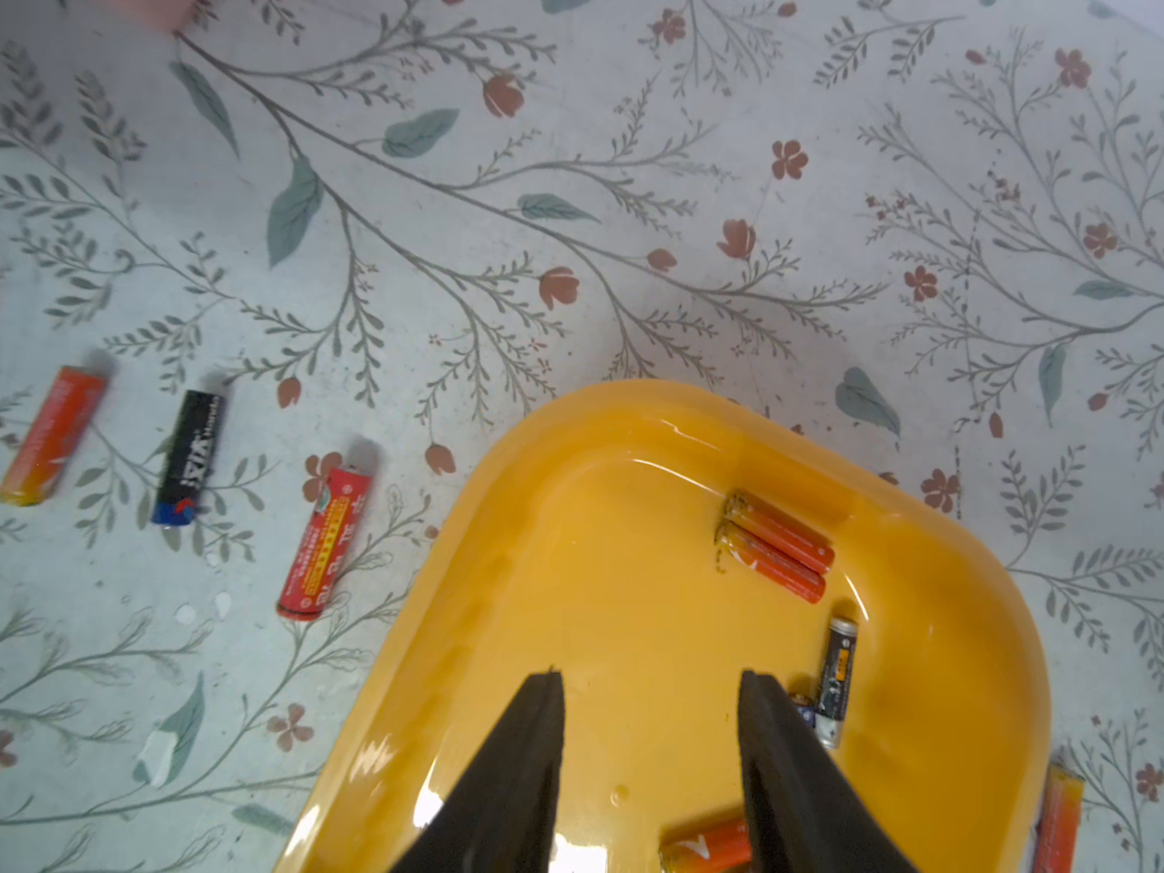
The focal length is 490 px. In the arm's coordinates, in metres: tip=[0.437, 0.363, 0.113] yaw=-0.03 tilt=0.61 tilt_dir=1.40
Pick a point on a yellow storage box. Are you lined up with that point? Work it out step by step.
Yellow storage box: pixel (605, 576)
Going straight down, the gripper lands at: (627, 609)
Gap right in the picture: about -0.008 m
Gap up in the picture: about 0.011 m
Picture right, in the arm's axes = (cos(yaw), sin(yaw)) = (cos(-0.03), sin(-0.03)) = (1.000, -0.030)
Picture up, in the arm's axes = (-sin(yaw), cos(yaw)) = (0.030, 1.000)
Move = gap right * picture right + gap up * picture up = -0.008 * (1.000, -0.030) + 0.011 * (0.030, 1.000) = (-0.008, 0.011) m
Goal = tip + move = (0.437, 0.363) + (-0.008, 0.011) = (0.429, 0.374) m
Length of the move = sqrt((-0.008)^2 + 0.011^2) = 0.014 m
Lined up (within 0.02 m)? 0.014 < 0.02, so yes
